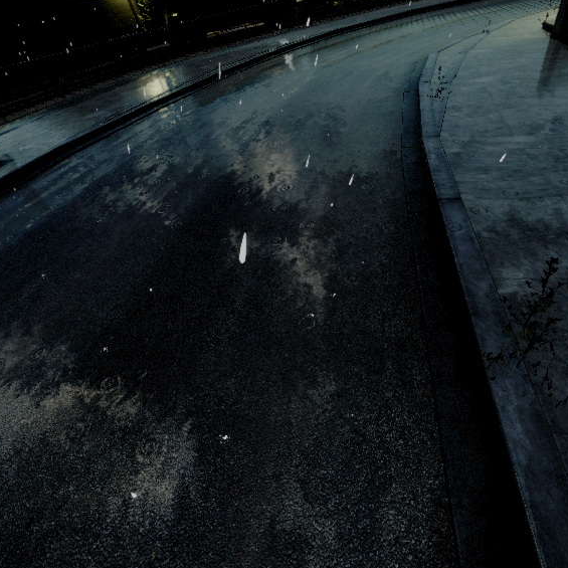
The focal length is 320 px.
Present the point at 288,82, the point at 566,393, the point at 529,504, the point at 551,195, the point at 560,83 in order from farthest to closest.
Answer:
the point at 288,82 > the point at 560,83 > the point at 551,195 > the point at 566,393 > the point at 529,504

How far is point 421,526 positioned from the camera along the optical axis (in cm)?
230

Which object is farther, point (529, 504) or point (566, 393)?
point (566, 393)

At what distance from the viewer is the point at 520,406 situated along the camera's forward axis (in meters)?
2.49

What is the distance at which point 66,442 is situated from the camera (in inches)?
130

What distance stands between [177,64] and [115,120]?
47.0 feet

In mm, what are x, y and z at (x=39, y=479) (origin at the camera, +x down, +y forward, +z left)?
(1831, 3069, 2288)

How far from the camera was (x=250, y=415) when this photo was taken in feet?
10.3

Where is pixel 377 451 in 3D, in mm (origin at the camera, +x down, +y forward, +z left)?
(1428, 2710, -799)

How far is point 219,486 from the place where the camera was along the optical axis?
274 centimetres

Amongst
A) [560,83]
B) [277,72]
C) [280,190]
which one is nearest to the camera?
[280,190]

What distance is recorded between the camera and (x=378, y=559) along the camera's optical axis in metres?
2.21

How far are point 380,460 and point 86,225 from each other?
703 centimetres

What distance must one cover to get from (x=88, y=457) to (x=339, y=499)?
7.84 feet

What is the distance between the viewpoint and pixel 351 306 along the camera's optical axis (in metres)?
3.96

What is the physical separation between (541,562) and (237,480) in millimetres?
2113

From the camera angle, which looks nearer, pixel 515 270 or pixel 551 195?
pixel 515 270

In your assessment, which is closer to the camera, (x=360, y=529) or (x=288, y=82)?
(x=360, y=529)

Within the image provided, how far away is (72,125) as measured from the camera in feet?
43.3

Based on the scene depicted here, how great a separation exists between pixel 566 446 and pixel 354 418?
1.55 metres

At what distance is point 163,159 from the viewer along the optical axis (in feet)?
30.0

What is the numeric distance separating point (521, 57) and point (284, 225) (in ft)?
33.5

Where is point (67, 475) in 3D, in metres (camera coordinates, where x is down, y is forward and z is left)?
(1.79, 3.05, 2.01)
